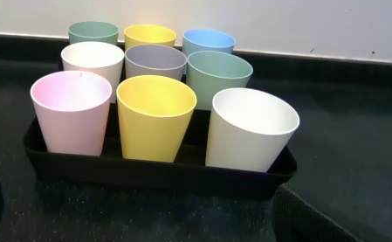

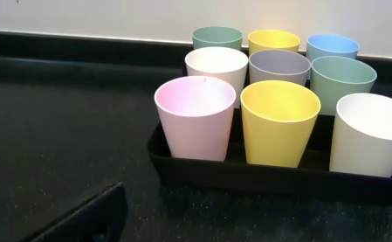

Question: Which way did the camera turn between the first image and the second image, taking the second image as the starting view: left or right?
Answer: right

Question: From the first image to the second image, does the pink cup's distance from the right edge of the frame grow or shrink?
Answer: shrink

